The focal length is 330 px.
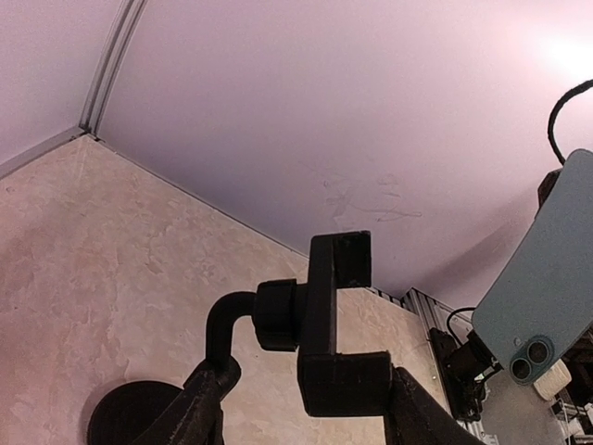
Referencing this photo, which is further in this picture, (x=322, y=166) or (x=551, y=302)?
(x=322, y=166)

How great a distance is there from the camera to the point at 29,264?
248 millimetres

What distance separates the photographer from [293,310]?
0.105m

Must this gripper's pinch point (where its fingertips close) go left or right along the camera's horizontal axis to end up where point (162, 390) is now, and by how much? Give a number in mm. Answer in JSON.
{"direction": "left", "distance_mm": 115}

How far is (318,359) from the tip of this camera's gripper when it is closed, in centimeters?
2.2

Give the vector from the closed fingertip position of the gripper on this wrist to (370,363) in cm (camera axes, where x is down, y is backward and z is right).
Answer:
(-1.5, 1.7, 1.7)

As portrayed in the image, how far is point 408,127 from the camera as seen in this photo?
505mm

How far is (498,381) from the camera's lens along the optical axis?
555 millimetres

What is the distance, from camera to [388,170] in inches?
21.44

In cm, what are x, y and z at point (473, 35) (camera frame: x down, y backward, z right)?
(-30.2, -41.6, 28.4)

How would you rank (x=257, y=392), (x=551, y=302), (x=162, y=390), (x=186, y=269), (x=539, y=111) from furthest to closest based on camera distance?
(x=539, y=111) → (x=186, y=269) → (x=257, y=392) → (x=162, y=390) → (x=551, y=302)

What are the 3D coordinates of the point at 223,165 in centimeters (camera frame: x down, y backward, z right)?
(-10.0, -55.6, -12.8)

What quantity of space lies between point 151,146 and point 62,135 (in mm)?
167

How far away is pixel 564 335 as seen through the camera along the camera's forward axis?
14.2 centimetres

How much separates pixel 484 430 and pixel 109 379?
1.797 feet

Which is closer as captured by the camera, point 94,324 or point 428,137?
point 94,324

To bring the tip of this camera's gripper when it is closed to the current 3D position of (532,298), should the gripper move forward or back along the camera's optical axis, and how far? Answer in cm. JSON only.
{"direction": "forward", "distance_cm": 7.2}

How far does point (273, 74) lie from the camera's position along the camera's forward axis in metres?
0.476

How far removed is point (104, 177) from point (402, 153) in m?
0.473

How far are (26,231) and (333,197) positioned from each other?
47.4cm

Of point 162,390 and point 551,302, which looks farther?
point 162,390

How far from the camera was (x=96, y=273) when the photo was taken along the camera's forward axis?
295 mm

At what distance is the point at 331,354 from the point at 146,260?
1.068 ft

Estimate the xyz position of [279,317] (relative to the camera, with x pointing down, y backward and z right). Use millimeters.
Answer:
(31, -103, -6)

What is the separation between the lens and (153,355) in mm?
268

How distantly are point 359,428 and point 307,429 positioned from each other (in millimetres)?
72

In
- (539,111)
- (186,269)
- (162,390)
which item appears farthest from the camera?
(539,111)
